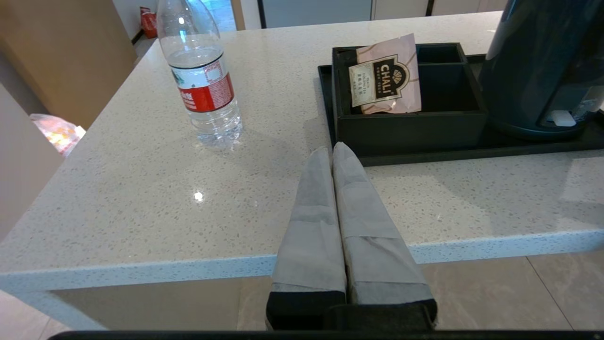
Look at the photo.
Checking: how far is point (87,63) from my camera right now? 1885 mm
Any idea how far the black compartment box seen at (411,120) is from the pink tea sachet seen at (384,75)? 63 mm
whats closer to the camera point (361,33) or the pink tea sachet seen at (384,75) The pink tea sachet seen at (384,75)
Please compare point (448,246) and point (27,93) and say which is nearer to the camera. Point (448,246)
